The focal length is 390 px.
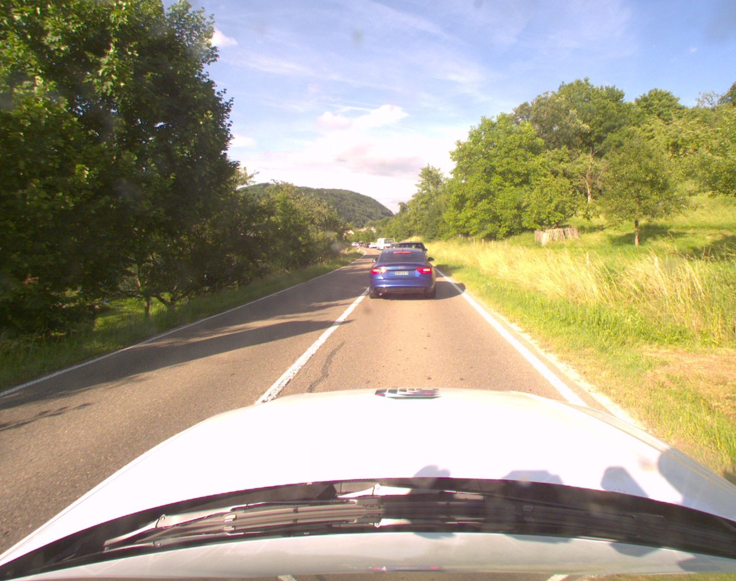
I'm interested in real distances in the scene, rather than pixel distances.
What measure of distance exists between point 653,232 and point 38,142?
26.1 meters

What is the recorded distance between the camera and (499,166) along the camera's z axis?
3366 centimetres

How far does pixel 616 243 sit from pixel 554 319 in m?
16.1

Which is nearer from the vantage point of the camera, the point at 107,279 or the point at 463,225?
the point at 107,279

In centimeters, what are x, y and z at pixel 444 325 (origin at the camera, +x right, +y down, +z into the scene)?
(139, 61, 707)

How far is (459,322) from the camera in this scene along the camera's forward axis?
24.7 feet

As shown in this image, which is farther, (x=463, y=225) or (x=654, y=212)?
(x=463, y=225)

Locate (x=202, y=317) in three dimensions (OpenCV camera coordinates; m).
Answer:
(-3.48, 0.52, 8.83)

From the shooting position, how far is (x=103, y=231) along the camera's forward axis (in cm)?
746

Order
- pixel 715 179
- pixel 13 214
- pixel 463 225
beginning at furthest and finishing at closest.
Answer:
pixel 463 225
pixel 715 179
pixel 13 214

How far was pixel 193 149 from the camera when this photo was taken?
8.84 metres

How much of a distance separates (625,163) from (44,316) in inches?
834

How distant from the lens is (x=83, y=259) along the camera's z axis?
296 inches

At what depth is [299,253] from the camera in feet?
80.6

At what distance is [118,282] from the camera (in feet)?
28.9

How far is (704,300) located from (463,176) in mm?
29600

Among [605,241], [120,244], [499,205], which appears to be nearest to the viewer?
[120,244]

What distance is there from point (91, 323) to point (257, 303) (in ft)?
11.8

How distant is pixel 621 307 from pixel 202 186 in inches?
373

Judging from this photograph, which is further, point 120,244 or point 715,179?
point 715,179

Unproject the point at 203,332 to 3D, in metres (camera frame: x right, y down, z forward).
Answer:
(-2.85, 0.70, 7.35)

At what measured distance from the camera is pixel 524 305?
334 inches

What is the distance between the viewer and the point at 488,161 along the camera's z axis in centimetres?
3342
